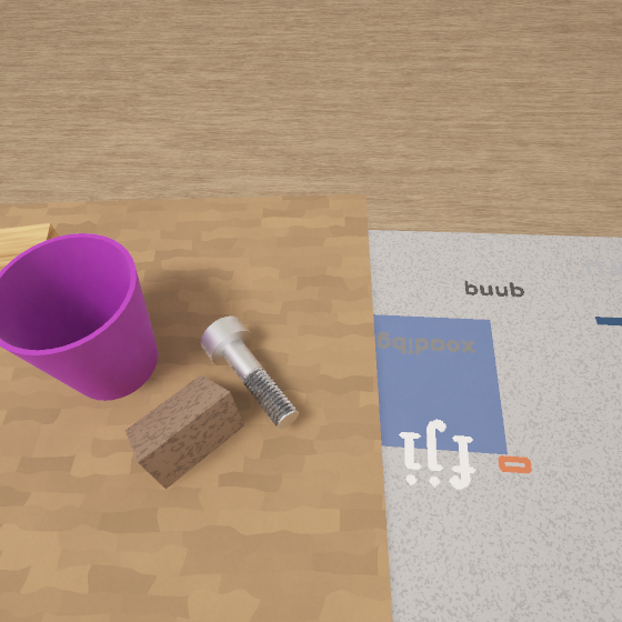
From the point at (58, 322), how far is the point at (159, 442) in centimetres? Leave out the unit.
12.1
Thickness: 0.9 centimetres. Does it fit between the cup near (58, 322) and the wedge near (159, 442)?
Yes.
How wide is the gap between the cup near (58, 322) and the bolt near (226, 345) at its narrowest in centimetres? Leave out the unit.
3.0
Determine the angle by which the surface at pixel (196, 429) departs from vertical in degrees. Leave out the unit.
0
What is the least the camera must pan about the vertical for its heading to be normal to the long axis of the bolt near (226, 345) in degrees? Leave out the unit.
53
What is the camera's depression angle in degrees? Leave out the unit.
55
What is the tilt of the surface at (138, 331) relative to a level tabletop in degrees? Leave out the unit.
81
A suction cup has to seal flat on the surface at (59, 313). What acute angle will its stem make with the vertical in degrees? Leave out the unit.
81
